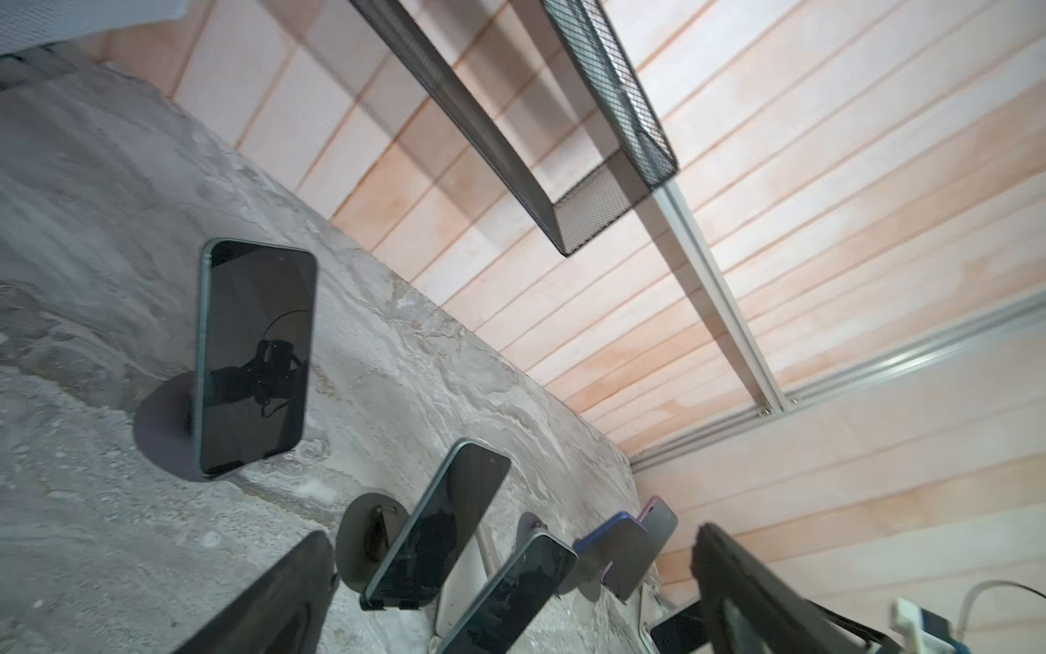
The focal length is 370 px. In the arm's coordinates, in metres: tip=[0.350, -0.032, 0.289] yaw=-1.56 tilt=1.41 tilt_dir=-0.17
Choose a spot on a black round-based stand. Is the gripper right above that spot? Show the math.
Black round-based stand: pixel (165, 412)
Spot straight below the gripper: below the picture
Gap right in the picture ~ -0.085 m
Gap up in the picture ~ 0.140 m
Picture right, in the arm's axes = (cos(yaw), sin(yaw)) = (cos(-1.56), sin(-1.56)) = (0.011, -1.000)
Picture up, in the arm's axes = (-sin(yaw), cos(yaw)) = (1.000, 0.011)
Move = gap right * picture right + gap up * picture up = -0.085 * (0.011, -1.000) + 0.140 * (1.000, 0.011) = (0.139, 0.087) m
New position = tip + move = (0.350, -0.032) + (0.139, 0.087) = (0.489, 0.055) m
Distance to move = sqrt(0.139**2 + 0.087**2) = 0.164 m
Lined up (within 0.02 m)? 0.164 >= 0.02, so no
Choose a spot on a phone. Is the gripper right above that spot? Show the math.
Phone: pixel (256, 280)
Spot straight below the gripper: below the picture
Gap right in the picture ~ -0.088 m
Gap up in the picture ~ 0.168 m
Picture right, in the arm's axes = (cos(yaw), sin(yaw)) = (cos(-1.56), sin(-1.56)) = (0.011, -1.000)
Picture up, in the arm's axes = (-sin(yaw), cos(yaw)) = (1.000, 0.011)
Move = gap right * picture right + gap up * picture up = -0.088 * (0.011, -1.000) + 0.168 * (1.000, 0.011) = (0.167, 0.090) m
New position = tip + move = (0.350, -0.032) + (0.167, 0.090) = (0.517, 0.058) m
Distance to move = sqrt(0.167**2 + 0.090**2) = 0.190 m
Lined up (within 0.02 m)? 0.190 >= 0.02, so no
